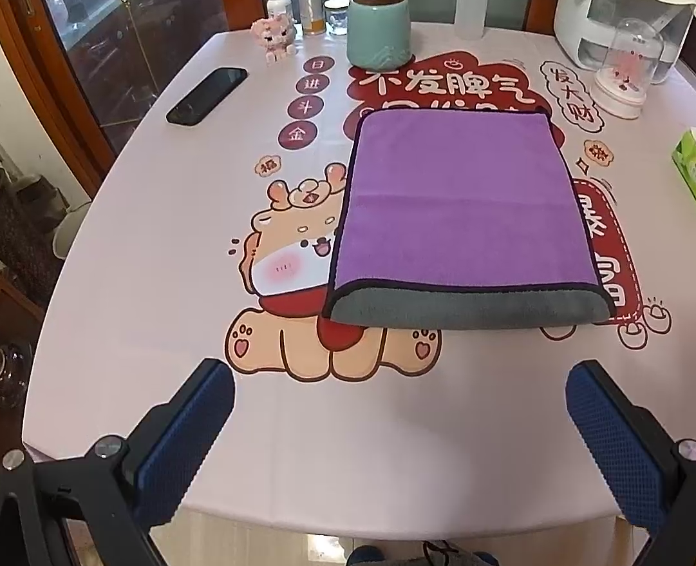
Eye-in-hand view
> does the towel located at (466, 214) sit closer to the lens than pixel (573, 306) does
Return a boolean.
False
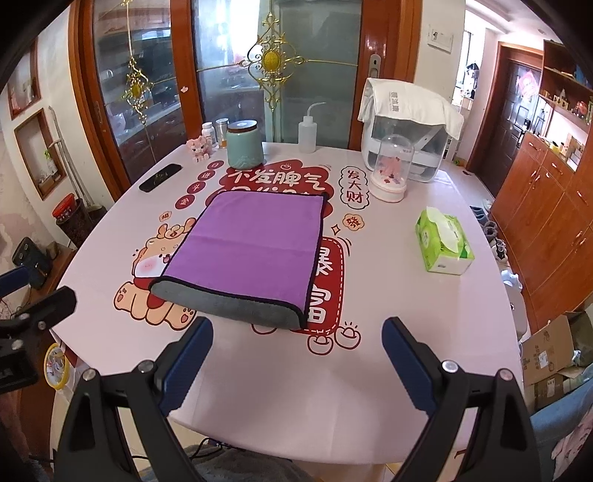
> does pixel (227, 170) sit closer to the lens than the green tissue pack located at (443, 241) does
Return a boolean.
False
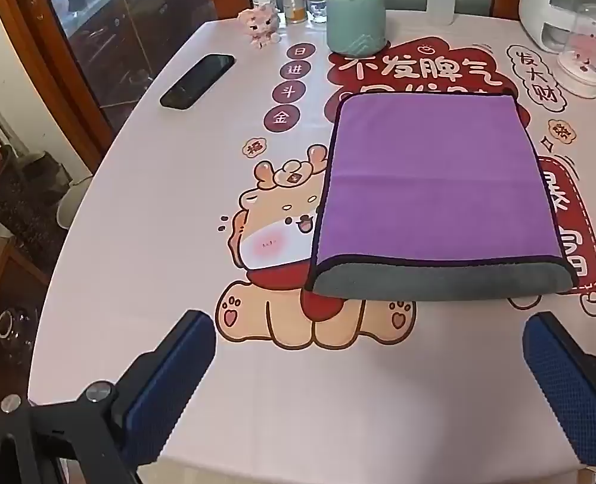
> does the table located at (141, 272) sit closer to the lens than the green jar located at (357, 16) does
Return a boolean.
True
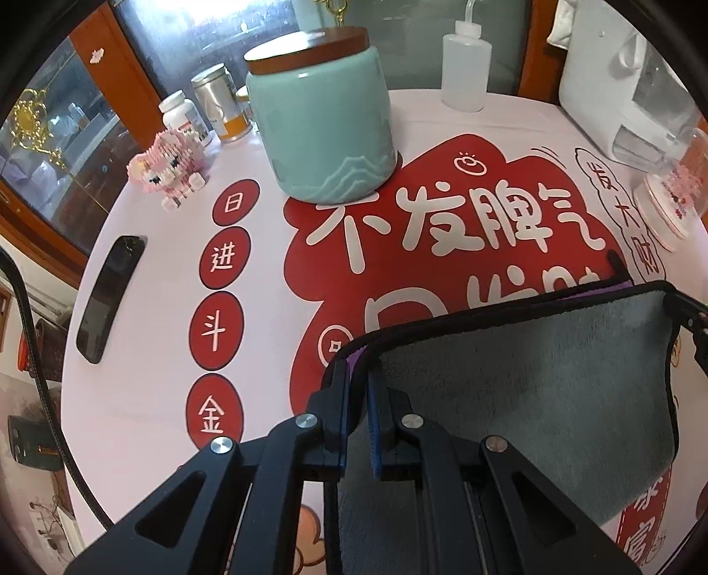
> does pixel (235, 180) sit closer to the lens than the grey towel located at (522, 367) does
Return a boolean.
False
